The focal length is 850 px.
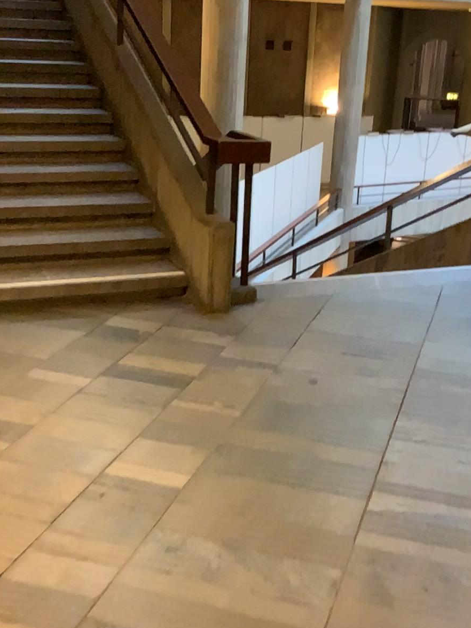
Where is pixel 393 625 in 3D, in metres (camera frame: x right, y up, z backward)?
(0.42, -0.82, -2.25)

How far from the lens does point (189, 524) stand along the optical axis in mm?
2673

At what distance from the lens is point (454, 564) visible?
2.52 metres

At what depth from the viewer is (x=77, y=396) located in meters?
3.57

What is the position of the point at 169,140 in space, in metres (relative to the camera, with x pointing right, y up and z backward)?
(-0.38, 1.00, -4.91)

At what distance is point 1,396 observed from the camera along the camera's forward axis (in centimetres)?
353

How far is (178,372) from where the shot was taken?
3.86 m

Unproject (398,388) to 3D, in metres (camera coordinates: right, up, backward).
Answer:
(0.73, -0.33, -3.81)

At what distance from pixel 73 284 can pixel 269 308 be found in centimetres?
109

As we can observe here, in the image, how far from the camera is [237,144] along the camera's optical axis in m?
4.50

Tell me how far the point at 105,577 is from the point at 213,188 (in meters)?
2.73

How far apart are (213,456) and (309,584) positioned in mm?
806

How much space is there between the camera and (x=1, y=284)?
4523mm

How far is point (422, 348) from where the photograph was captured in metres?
4.31

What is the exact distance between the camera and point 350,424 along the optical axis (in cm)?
343
